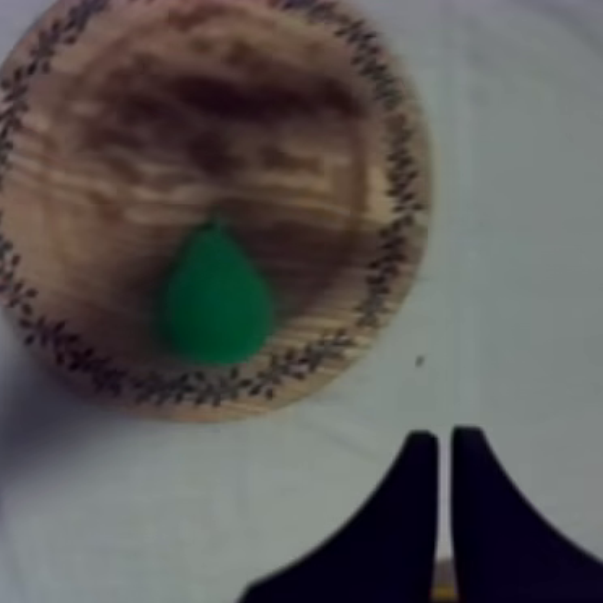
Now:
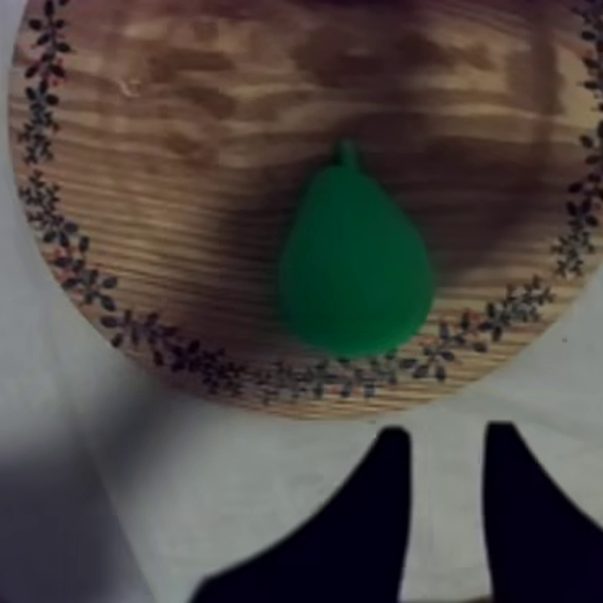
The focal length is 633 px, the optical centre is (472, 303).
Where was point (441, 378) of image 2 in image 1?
[270, 397]
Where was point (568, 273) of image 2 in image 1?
[365, 326]
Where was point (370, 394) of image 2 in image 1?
[217, 404]
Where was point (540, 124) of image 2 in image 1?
[352, 217]
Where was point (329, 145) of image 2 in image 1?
[206, 215]
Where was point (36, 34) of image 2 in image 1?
[4, 92]
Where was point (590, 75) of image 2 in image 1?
[390, 186]
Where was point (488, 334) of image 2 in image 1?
[306, 366]
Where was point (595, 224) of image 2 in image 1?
[387, 292]
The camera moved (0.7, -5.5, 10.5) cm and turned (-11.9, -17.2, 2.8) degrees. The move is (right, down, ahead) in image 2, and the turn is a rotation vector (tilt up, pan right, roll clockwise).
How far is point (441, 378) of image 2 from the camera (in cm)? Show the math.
In image 1: (270, 397)
Lens distortion: too large to triangulate
Depth by eye ~ 29.6 cm
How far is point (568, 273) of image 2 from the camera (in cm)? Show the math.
In image 1: (365, 326)
Lens distortion: small
With the camera's turn undone = (365, 326) rotated by (11.9, 17.2, -2.8) degrees = (555, 193)
Disparity in y = 193 - 273 = -80 px
Pixels from centre = 193 - 303 = -110 px
Depth = (focal length * move down - pixels from centre * move ahead) / disparity = (633 * (-5.5) - (-110) * 10.5) / (-80) = (-3481.5 - (-1155)) / (-80) = -2326.5 / (-80) = 29.1 cm
